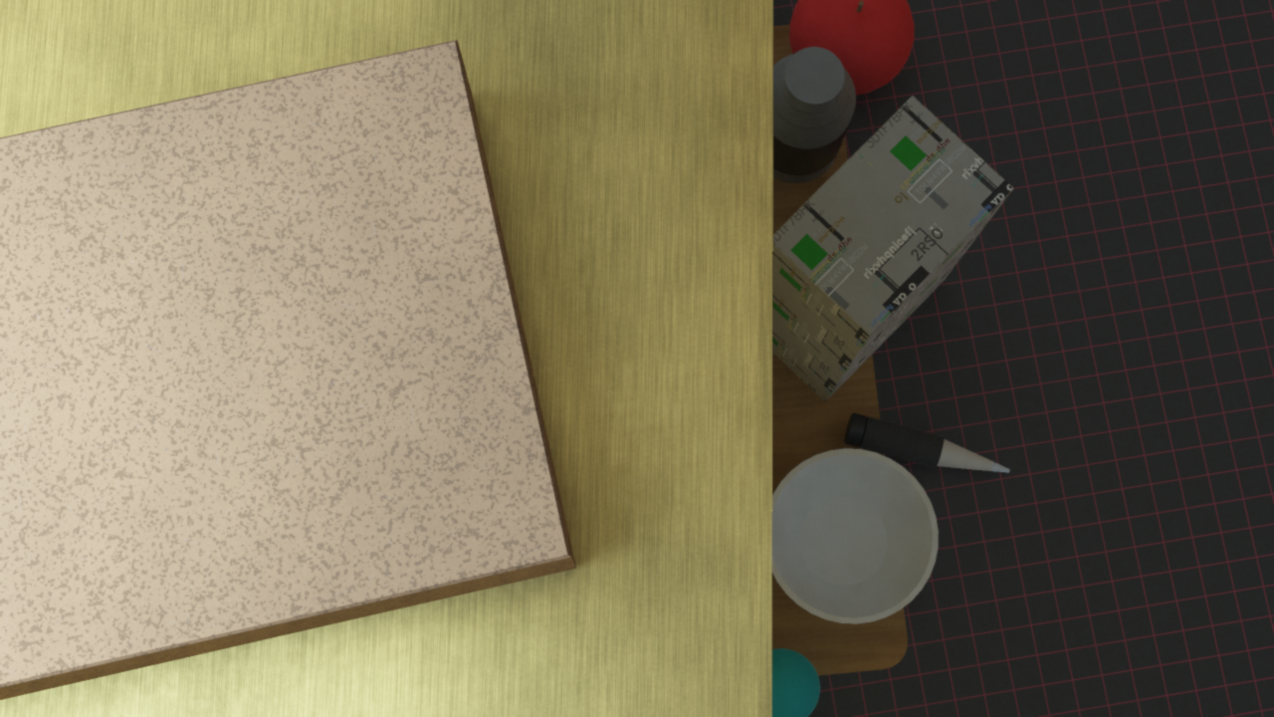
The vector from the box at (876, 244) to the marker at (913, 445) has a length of 18.2 centimetres.
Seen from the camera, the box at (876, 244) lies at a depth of 76.8 centimetres.
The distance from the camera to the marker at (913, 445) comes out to 91.7 centimetres.
